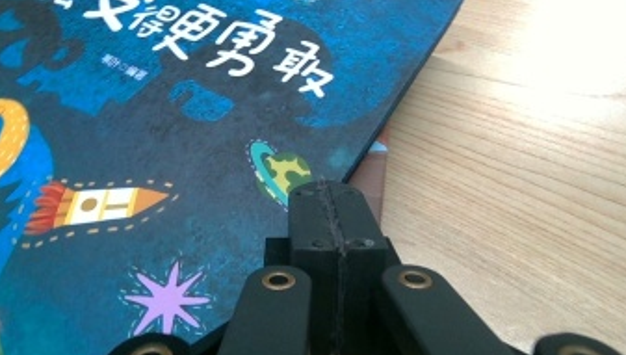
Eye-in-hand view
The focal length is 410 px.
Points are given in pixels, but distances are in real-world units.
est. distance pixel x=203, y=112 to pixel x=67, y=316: 2.8 inches
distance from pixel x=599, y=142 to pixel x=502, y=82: 1.6 inches
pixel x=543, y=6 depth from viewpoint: 7.5 inches
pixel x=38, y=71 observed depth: 5.8 inches
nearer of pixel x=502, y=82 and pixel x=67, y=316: Pixel x=67, y=316
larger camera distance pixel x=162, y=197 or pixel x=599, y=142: Pixel x=599, y=142
